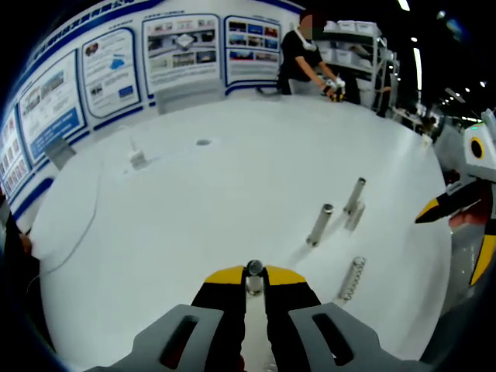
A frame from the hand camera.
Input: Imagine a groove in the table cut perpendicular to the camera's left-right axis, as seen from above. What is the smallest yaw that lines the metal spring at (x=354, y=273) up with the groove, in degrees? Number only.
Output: 41
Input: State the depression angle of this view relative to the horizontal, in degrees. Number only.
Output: 39
